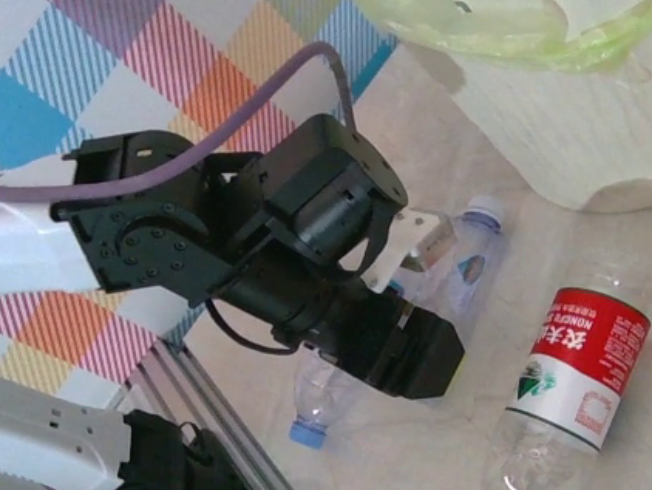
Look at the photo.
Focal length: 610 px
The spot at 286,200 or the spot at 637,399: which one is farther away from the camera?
The spot at 637,399.
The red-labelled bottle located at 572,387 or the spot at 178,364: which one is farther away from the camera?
The spot at 178,364.
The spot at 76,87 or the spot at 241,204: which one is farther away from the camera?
The spot at 76,87.
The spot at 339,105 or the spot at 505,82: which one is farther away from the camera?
The spot at 339,105.
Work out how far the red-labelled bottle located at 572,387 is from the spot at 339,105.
605 millimetres.
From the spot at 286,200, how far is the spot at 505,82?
164 millimetres.
